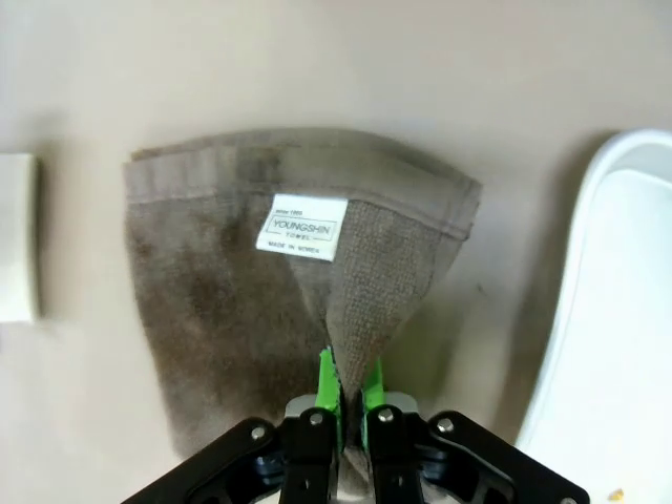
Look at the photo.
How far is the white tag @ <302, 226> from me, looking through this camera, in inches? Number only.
5.7
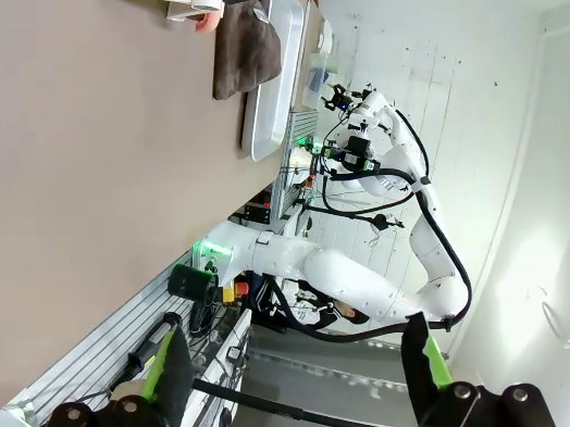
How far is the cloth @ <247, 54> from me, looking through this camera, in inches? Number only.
23.0
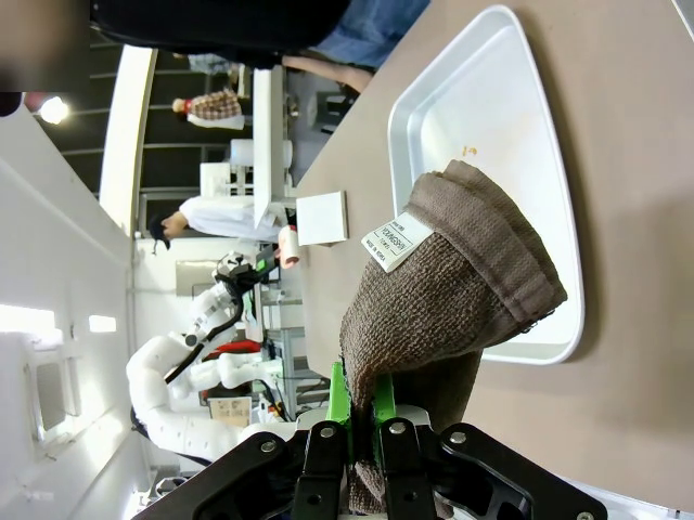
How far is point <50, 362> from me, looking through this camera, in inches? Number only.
95.1
